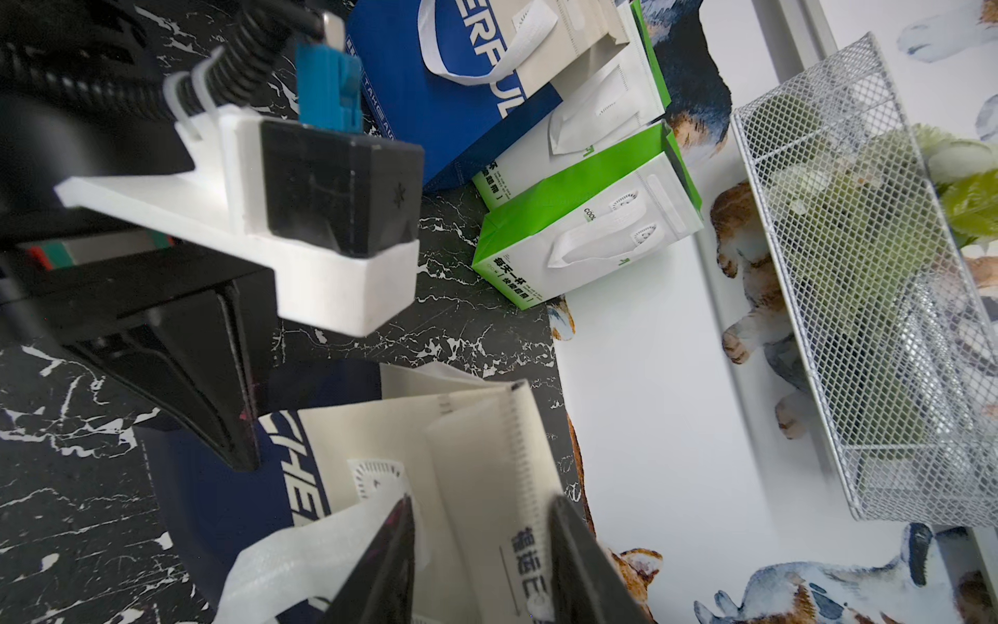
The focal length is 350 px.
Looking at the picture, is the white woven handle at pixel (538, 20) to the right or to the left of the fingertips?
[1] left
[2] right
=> [2]
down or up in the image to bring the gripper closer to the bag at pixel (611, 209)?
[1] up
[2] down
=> [1]
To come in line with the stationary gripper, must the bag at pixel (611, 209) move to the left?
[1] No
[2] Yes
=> [2]
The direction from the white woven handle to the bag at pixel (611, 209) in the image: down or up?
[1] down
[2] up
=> [1]
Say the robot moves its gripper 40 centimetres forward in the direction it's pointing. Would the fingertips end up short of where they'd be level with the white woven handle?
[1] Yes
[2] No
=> [2]
